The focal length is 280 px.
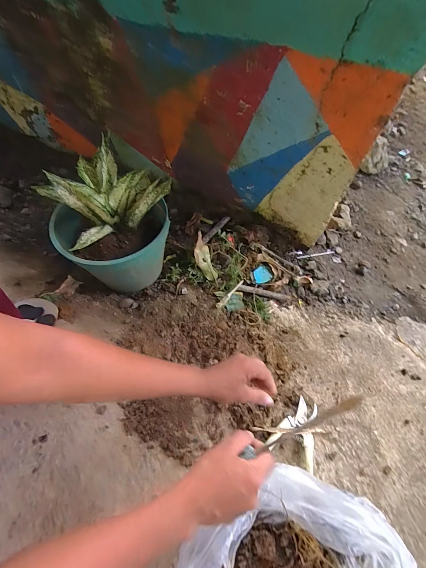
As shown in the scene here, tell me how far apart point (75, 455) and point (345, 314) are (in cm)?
66.4

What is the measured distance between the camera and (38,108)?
2.449ft

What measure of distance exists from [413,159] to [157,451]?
132.3cm

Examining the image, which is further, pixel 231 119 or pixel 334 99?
pixel 231 119

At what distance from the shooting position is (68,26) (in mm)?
536

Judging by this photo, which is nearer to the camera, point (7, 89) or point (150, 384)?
point (150, 384)

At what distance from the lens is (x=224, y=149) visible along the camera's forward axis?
2.097 feet

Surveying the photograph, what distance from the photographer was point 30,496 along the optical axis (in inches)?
17.82

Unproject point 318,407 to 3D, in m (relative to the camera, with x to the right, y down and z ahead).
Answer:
(0.213, 0.248, 0.556)

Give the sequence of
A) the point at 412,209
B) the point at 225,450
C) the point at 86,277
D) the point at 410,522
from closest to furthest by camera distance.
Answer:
the point at 225,450 → the point at 410,522 → the point at 86,277 → the point at 412,209

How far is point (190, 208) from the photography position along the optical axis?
800mm

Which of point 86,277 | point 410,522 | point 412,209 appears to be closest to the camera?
point 410,522

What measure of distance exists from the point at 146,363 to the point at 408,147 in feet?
4.328

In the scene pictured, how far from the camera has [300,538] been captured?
16.69 inches

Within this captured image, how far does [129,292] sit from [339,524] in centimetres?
56.7

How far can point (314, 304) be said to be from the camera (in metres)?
0.723

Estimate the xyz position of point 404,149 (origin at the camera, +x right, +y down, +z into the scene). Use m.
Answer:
(0.767, -0.538, 1.103)

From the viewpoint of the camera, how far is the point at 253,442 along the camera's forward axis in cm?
36.4

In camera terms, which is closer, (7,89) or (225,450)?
(225,450)

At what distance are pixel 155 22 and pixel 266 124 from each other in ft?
0.847

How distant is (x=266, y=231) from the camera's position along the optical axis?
79.0cm

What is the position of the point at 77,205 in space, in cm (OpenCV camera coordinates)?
(-24.9, -14.3, 50.5)

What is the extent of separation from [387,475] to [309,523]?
0.193 meters
